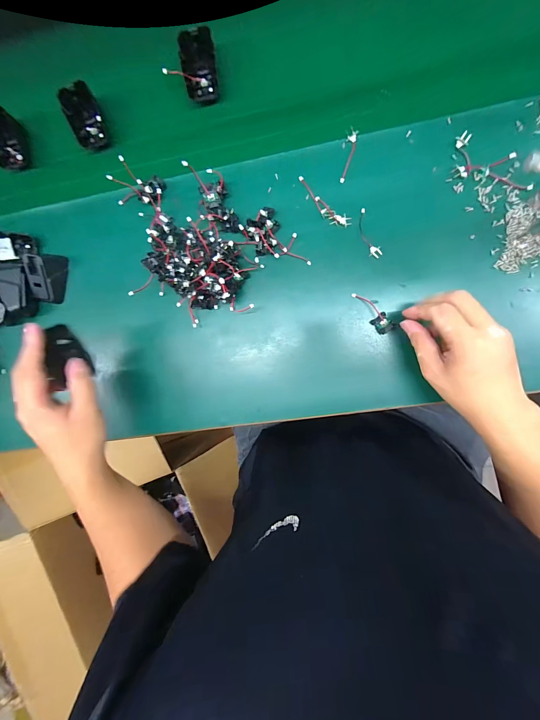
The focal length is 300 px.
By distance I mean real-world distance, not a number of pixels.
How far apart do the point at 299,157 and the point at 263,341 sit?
0.788 feet

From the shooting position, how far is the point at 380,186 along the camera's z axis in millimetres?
380

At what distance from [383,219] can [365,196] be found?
3.7 cm

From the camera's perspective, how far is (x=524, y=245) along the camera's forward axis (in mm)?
362

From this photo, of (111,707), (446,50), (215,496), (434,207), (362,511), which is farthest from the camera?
(215,496)

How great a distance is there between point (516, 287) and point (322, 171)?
27.9cm

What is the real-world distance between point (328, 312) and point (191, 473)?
0.414 meters

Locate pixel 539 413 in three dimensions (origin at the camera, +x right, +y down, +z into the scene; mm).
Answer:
(270, 53, 302)

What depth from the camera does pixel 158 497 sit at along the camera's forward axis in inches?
30.25

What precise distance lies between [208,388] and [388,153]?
15.18 inches

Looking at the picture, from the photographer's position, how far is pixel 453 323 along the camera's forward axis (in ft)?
0.954

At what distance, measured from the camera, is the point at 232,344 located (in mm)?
426

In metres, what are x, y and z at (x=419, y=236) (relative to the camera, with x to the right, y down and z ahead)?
(0.189, -0.156, 0.382)

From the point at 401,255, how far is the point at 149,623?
46.0cm

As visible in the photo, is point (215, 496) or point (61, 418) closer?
point (61, 418)

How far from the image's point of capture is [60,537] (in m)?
0.679

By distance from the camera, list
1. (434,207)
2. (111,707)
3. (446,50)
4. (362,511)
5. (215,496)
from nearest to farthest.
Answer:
(111,707) < (362,511) < (434,207) < (446,50) < (215,496)

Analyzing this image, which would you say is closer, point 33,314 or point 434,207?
point 434,207

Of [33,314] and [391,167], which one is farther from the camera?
[33,314]

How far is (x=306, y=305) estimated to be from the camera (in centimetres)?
40.2

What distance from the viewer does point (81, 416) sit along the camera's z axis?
1.050ft

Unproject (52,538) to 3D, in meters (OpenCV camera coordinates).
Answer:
(-0.475, 0.391, 0.660)

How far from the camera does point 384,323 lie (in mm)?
381
